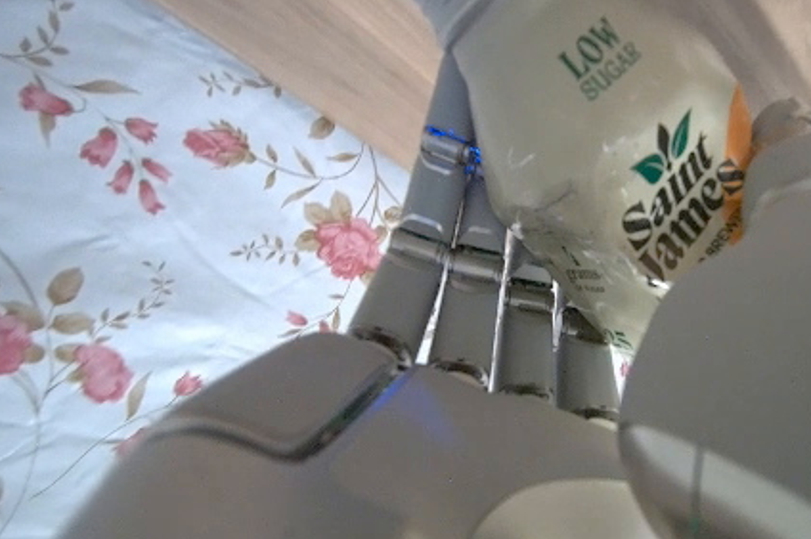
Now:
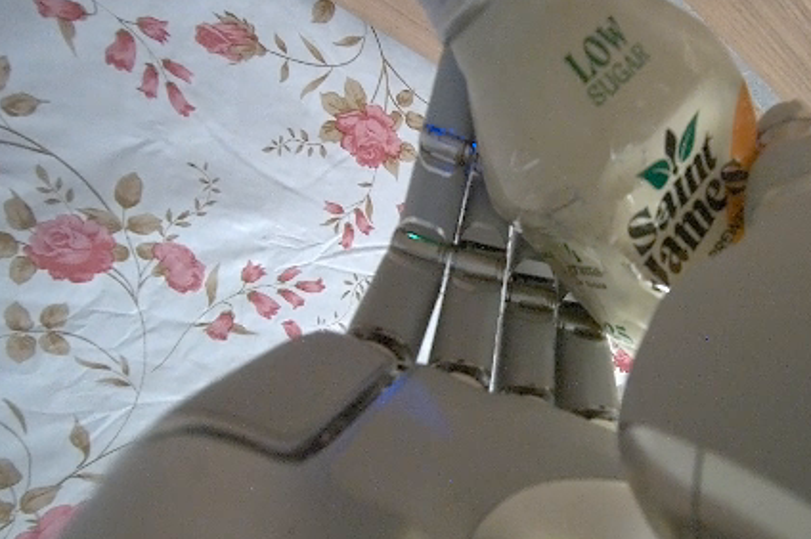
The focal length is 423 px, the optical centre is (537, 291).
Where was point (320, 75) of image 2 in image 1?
[307, 186]
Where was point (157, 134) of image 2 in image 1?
[115, 230]
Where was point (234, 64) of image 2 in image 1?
[218, 168]
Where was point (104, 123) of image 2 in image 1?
[58, 214]
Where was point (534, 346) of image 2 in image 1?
moved
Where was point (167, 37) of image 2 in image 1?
[153, 138]
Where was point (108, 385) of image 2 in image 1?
out of view
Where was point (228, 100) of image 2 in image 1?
[203, 202]
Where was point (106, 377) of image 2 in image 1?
out of view
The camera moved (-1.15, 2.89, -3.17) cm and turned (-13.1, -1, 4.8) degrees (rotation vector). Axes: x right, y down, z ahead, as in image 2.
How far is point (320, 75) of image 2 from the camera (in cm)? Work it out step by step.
Match in image 1: (307, 186)
Lens distortion: small, but non-square pixels can throw off triangulation
Depth ≈ 39.2 cm
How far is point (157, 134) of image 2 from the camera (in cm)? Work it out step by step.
Match in image 1: (115, 230)
Lens distortion: small, but non-square pixels can throw off triangulation
Depth ≈ 34.5 cm
